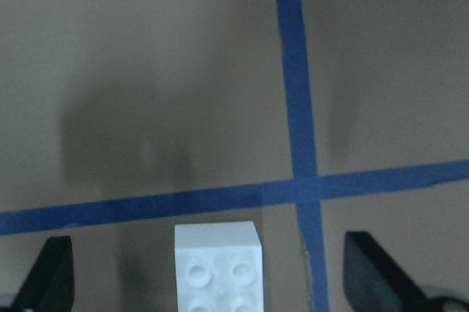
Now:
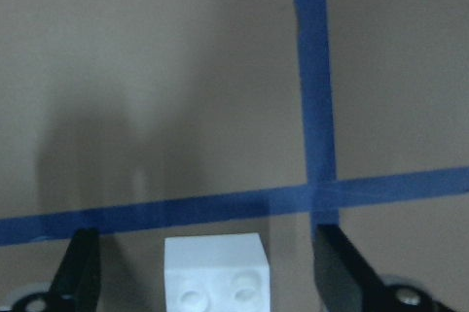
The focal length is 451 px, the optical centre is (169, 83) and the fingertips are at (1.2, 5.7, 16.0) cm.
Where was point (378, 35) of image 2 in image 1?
[348, 55]
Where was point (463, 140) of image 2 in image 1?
[422, 143]
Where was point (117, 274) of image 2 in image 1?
[135, 255]
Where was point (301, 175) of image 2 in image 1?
[288, 171]
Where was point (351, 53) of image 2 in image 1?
[326, 70]
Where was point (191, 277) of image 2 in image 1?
[196, 256]
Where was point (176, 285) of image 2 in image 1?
[184, 262]
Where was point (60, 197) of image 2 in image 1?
[86, 189]
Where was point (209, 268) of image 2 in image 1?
[211, 249]
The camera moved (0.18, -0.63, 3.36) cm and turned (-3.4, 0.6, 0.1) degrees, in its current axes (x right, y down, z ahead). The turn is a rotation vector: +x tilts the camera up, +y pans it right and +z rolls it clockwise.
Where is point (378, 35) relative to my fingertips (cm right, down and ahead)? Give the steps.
In image 1: (348, 55)
Lens distortion: small
With the camera's turn undone = (348, 55) rotated by (3.4, -0.6, -0.1) degrees = (343, 28)
Disparity in x = 343 - 378 = -35 px
Pixels from centre = 343 - 169 = 174 px
Depth = (focal length * move right - pixels from centre * move ahead) / disparity = (451 * 0.18 - 174 * 3.36) / (-35) = (81.18 - 584.64) / (-35) = -503.46 / (-35) = 14.4 cm
Right of the camera = (x - centre x) * depth / focal length = (378 - 169) * 14.4 / 451 = 6.7 cm
Down from the camera = (y - centre y) * depth / focal length = (35 - 83) * 14.4 / 451 = -1.5 cm
From the fingertips = (right, down, depth) - fingertips = (6.7, -1.5, 14.4) - (1.2, 5.7, 16.0) = (5.5, -7.2, -1.6) cm
Between the fingers? no
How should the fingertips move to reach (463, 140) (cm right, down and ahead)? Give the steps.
In image 1: (422, 143)
Lens distortion: small
With the camera's turn undone = (422, 143) rotated by (3.4, -0.6, -0.1) degrees = (414, 115)
Disparity in x = 414 - 463 = -49 px
Pixels from centre = 414 - 169 = 245 px
Depth = (focal length * move right - pixels from centre * move ahead) / disparity = (451 * 0.18 - 245 * 3.36) / (-49) = (81.18 - 823.2) / (-49) = -742.02 / (-49) = 15.1 cm
Right of the camera = (x - centre x) * depth / focal length = (463 - 169) * 15.1 / 451 = 9.8 cm
Down from the camera = (y - centre y) * depth / focal length = (140 - 83) * 15.1 / 451 = 1.9 cm
From the fingertips = (right, down, depth) - fingertips = (9.8, 1.9, 15.1) - (1.2, 5.7, 16.0) = (8.6, -3.8, -0.9) cm
Between the fingers? no
